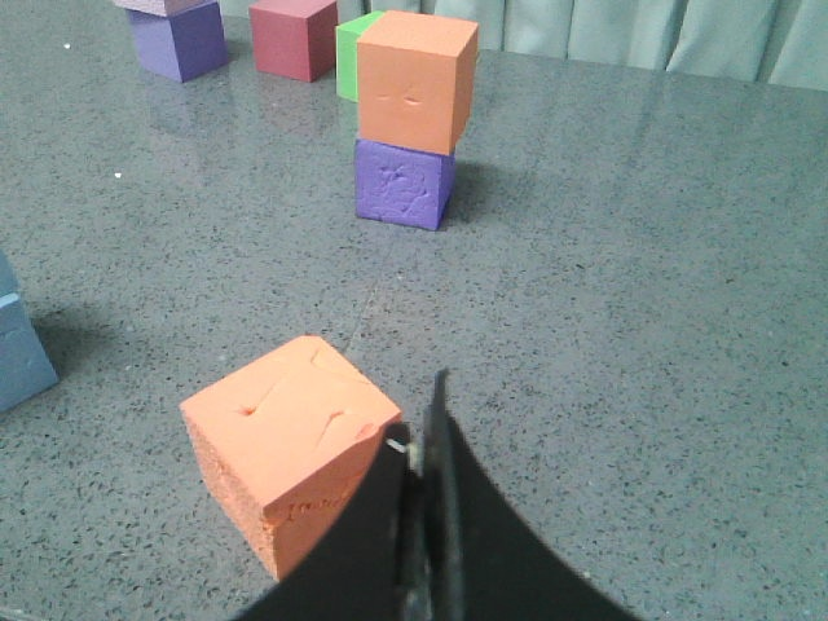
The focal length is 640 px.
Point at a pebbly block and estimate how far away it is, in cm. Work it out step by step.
Position in the image: (404, 184)
Edges: (356, 177), (449, 193)
Size in pixels = √((449 − 356)² + (193 − 177)²) = 94 px
True size ≈ 6.5 cm
Distance = focal length × true size / size in pixels = 640 × 6.5 / 94 = 44.3 cm
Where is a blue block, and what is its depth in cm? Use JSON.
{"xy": [27, 374], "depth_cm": 31.3}
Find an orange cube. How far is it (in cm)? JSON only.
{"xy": [415, 58], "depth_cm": 36.5}
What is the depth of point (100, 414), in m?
0.315
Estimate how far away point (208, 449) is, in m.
0.242
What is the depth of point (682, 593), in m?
0.259
